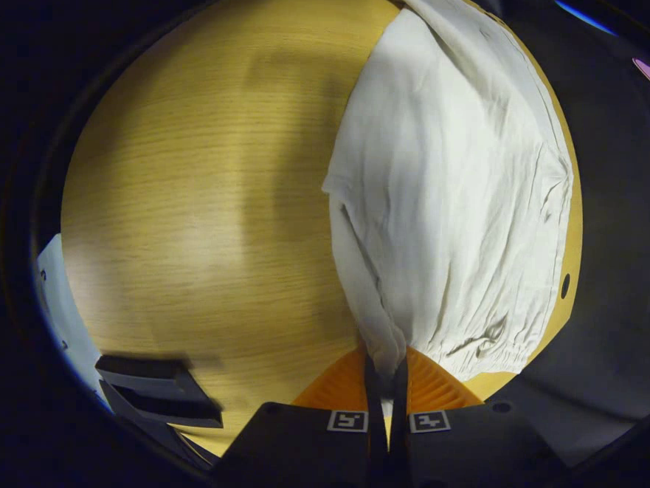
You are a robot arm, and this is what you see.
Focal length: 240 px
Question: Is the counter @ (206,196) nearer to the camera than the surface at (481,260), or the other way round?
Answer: counter @ (206,196)

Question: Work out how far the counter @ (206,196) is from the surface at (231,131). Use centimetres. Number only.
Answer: 3.9

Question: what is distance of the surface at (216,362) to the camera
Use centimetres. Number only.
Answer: 11.1

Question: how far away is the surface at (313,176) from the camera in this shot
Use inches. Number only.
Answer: 4.7

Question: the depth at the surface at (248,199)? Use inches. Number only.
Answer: 4.4

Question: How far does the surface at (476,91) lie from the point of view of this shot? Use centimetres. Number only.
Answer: 14.3

